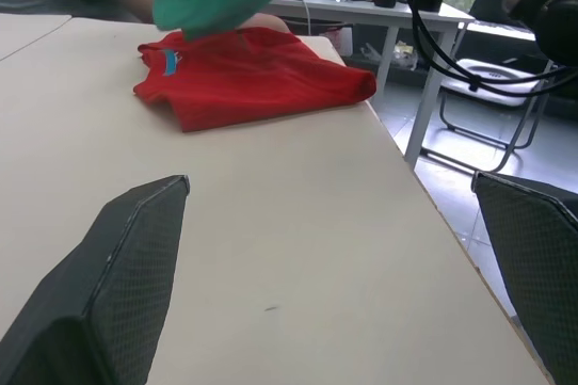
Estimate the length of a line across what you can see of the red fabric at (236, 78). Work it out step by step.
Actual size ≈ 22.4 cm
Edge pixels: (137, 84), (367, 72)
Apparent size = √((367 - 137)² + (84 - 72)²) = 230 px
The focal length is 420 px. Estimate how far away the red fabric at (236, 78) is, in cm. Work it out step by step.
Distance = focal length · actual size / apparent size = 420 · 22.4 / 230 = 40.9 cm
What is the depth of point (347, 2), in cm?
118.5
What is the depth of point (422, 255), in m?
0.238
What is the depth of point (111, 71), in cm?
46.6
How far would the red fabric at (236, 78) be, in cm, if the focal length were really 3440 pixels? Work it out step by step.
Distance = focal length · actual size / apparent size = 3440 · 22.4 / 230 = 335.0 cm
